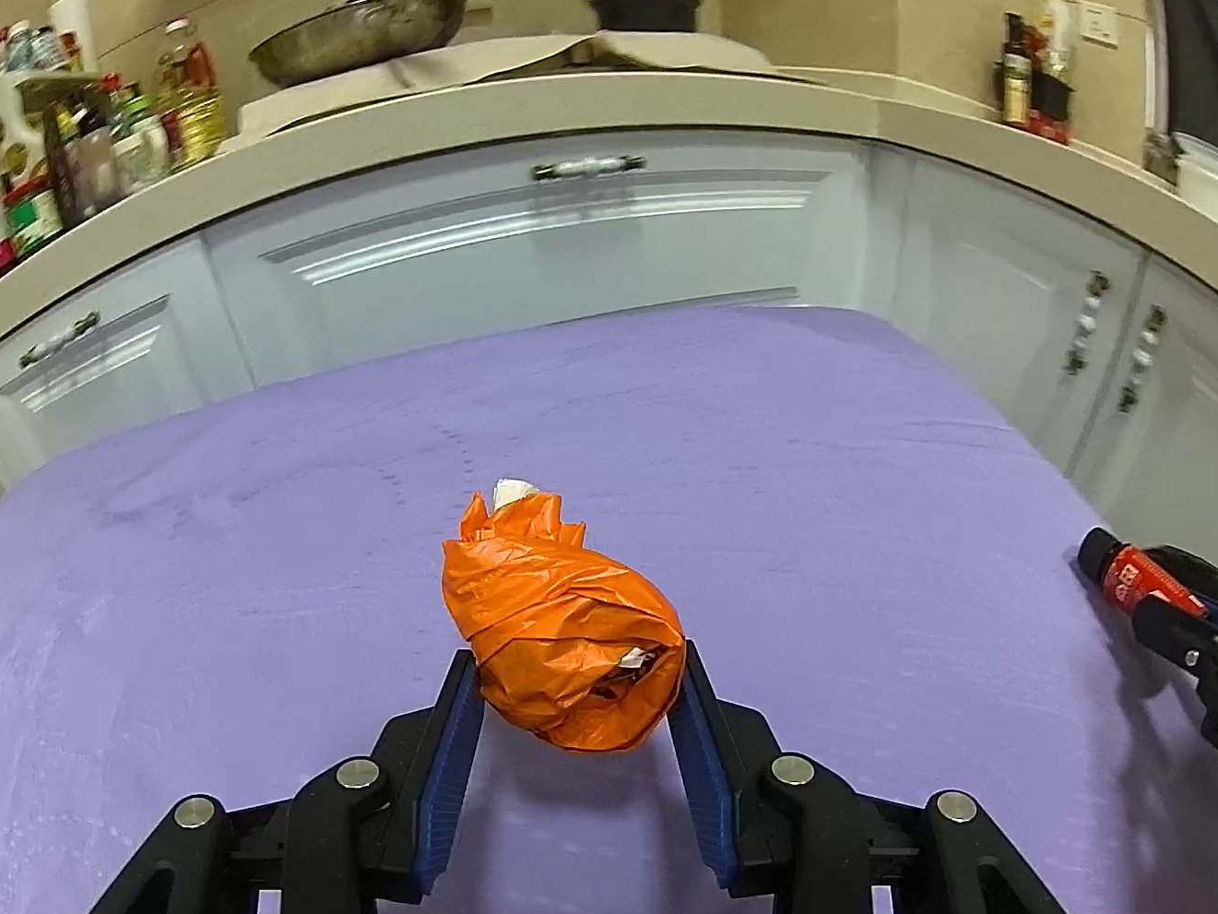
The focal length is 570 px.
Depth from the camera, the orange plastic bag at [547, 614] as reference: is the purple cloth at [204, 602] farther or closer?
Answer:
farther
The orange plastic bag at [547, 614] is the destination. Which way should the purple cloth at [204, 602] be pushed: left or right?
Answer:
right
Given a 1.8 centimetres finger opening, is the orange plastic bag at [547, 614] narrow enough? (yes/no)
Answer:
no
